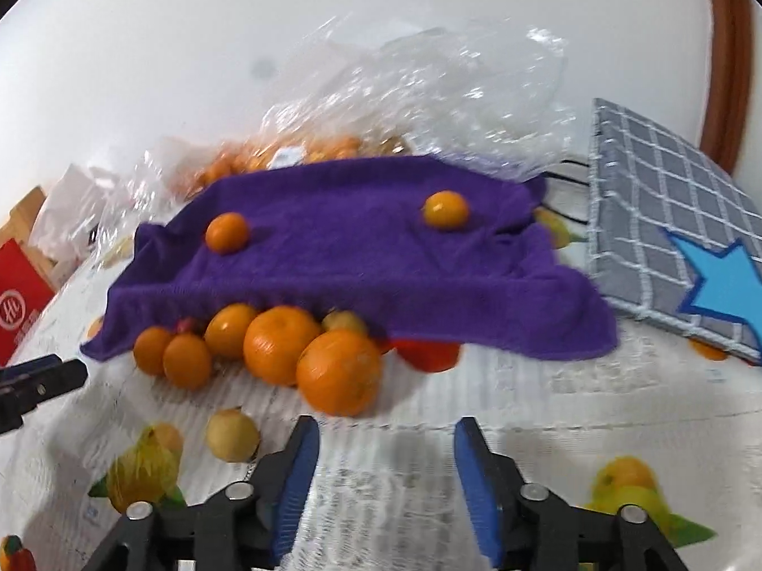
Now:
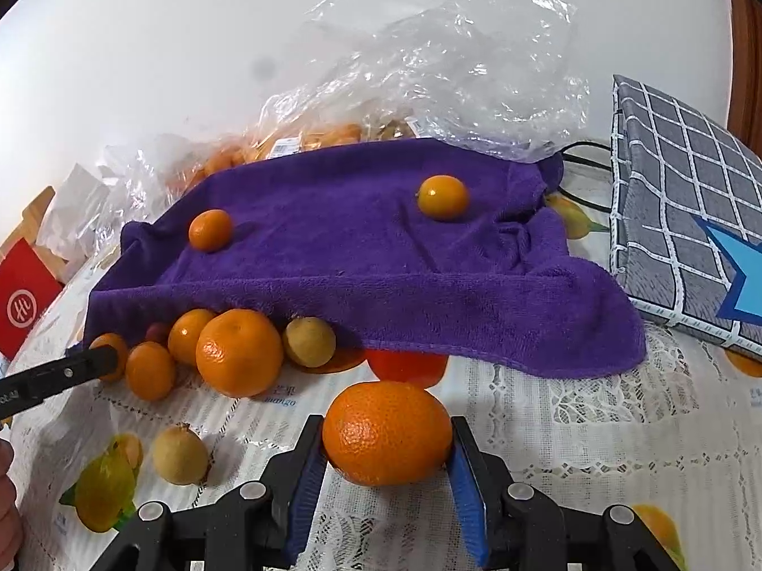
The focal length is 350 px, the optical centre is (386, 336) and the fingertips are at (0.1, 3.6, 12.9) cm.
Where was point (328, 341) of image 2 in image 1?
[361, 333]
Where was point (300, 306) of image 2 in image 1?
[336, 302]
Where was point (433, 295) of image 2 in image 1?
[446, 294]
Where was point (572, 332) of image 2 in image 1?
[560, 324]
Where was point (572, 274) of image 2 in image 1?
[561, 278]
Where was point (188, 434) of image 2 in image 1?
[241, 414]
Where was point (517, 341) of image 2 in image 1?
[517, 331]
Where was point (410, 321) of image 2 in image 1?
[428, 315]
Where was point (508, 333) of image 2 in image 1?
[509, 325]
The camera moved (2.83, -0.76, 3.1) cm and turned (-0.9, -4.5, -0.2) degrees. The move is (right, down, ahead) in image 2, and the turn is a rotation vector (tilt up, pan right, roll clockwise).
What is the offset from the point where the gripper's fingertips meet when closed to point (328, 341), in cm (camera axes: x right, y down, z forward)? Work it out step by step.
In image 1: (361, 333)
Lens distortion: small
With the camera's turn undone = (361, 333) rotated by (0.9, 4.5, 0.2) degrees = (389, 327)
Shift in x = 389 - 328 = 61 px
Pixels from centre = 389 - 386 = 3 px
Depth = (focal length · move right - pixels from centre · move ahead) / shift = (350 · 2.83 - 3 · 3.1) / 61 = (990.5 - 9.3) / 61 = 981.2 / 61 = 16.1 cm
Right of the camera = (x - centre x) · depth / focal length = (328 - 386) · 16.1 / 350 = -2.7 cm
Down from the camera = (y - centre y) · depth / focal length = (341 - 336) · 16.1 / 350 = 0.2 cm
From the fingertips = (right, down, depth) - fingertips = (-2.7, 0.2, 16.1) - (0.1, 3.6, 12.9) = (-2.8, -3.4, 3.2) cm
Between the fingers? no
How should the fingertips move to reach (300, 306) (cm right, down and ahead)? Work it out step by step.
In image 1: (336, 302)
Lens distortion: small
With the camera's turn undone = (336, 302) rotated by (0.9, 4.5, 0.2) degrees = (364, 297)
Shift in x = 364 - 300 = 64 px
Pixels from centre = 364 - 386 = -22 px
Depth = (focal length · move right - pixels from centre · move ahead) / shift = (350 · 2.83 - (-22) · 3.1) / 64 = (990.5 - (-68.2)) / 64 = 1058.7 / 64 = 16.5 cm
Right of the camera = (x - centre x) · depth / focal length = (300 - 386) · 16.5 / 350 = -4.1 cm
Down from the camera = (y - centre y) · depth / focal length = (306 - 336) · 16.5 / 350 = -1.4 cm
From the fingertips = (right, down, depth) - fingertips = (-4.1, -1.4, 16.5) - (0.1, 3.6, 12.9) = (-4.2, -5.0, 3.6) cm
Between the fingers? no
